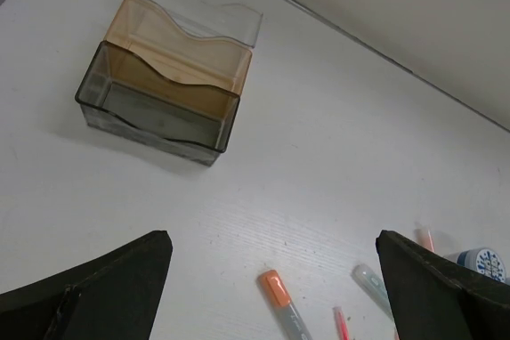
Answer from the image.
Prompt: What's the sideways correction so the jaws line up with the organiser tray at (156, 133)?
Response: The left/right gap between the gripper fingers and the organiser tray at (156, 133) measures 0.154 metres left.

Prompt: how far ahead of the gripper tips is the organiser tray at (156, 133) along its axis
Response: Counting only the direction the gripper points, the organiser tray at (156, 133) is ahead of the jaw tips by 0.251 metres.

